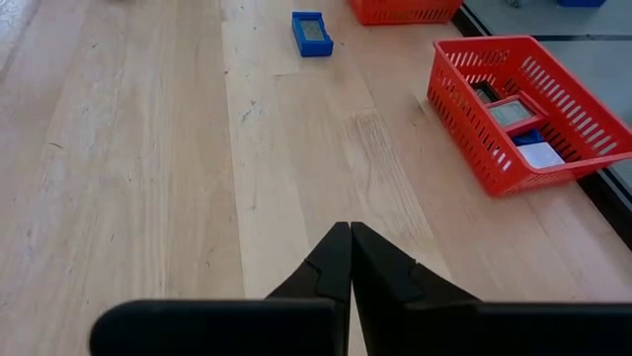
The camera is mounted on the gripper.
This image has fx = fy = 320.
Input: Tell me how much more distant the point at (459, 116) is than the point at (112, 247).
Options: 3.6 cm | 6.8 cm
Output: 6.8 cm
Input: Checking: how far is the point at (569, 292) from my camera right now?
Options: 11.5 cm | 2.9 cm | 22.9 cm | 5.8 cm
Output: 22.9 cm
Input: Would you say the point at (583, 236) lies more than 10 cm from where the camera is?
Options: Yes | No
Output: Yes
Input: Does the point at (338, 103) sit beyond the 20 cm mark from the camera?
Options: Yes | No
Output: Yes
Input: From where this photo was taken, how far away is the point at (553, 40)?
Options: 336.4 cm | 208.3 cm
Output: 208.3 cm
